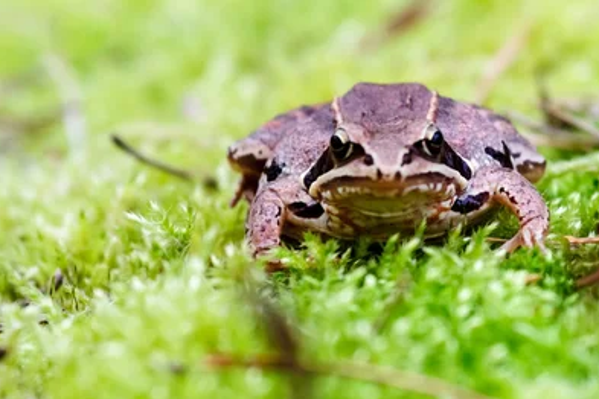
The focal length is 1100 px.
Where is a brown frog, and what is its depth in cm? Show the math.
Location: (389, 169)
Opposite edges: (237, 166), (544, 166)
Span in pixels = 544 - 237 = 307 px
Physical span ≈ 4.6 cm
Depth = focal length × physical span / span in pixels = 1100 × 4.6 / 307 = 16.5 cm
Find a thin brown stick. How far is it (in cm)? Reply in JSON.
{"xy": [427, 390], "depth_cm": 12.4}
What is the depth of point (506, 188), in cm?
16.6
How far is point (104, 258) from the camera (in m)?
0.177
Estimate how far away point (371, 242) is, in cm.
16.5
